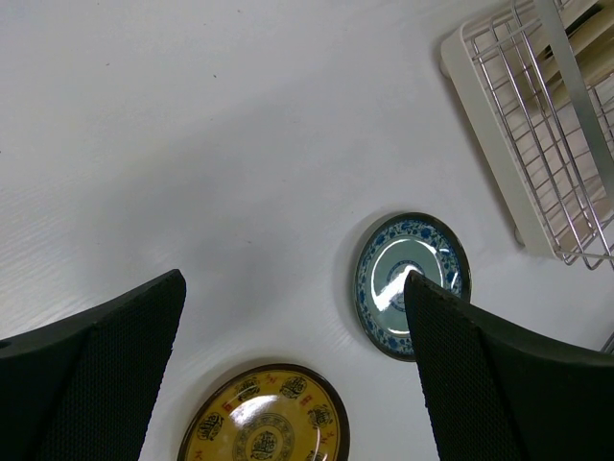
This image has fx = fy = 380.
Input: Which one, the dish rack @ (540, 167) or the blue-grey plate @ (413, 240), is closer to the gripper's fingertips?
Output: The blue-grey plate
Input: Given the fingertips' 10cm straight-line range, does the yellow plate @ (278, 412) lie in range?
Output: No
